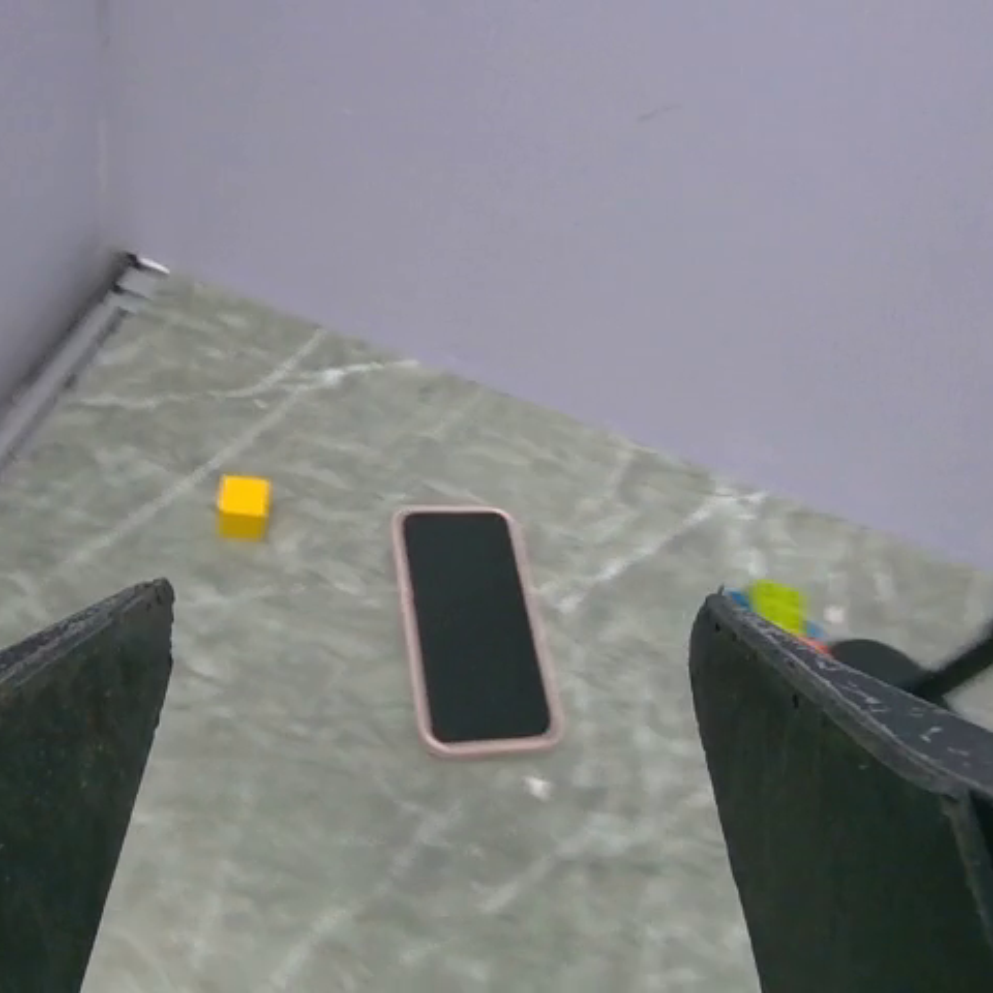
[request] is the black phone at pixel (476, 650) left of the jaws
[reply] no
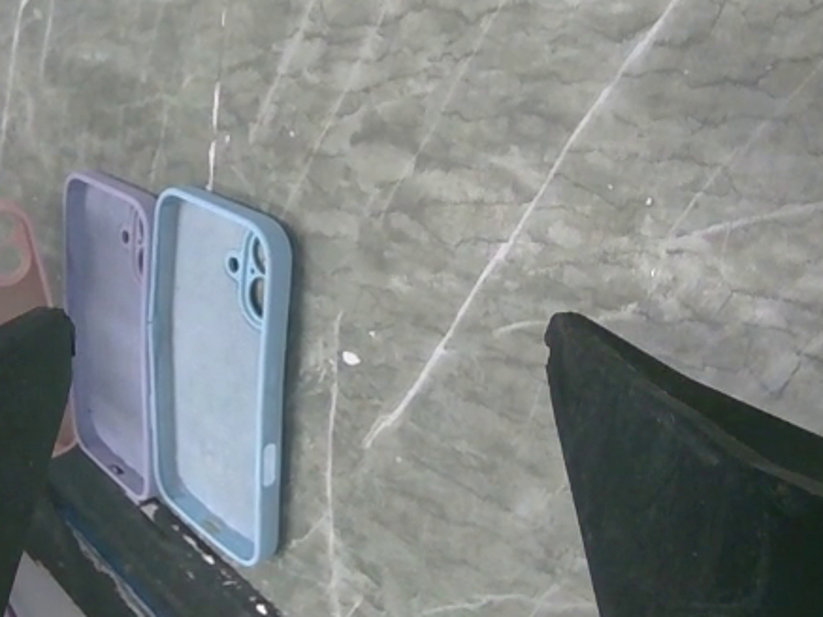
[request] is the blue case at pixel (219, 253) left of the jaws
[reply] yes
